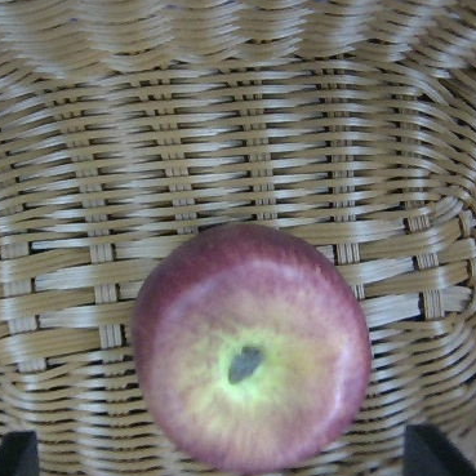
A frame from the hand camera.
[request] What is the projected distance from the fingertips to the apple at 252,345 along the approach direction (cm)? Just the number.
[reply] 1.2
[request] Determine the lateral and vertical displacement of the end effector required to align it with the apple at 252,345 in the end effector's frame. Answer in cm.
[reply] 1.1 right, then 2.2 up
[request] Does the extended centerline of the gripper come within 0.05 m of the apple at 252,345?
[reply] yes
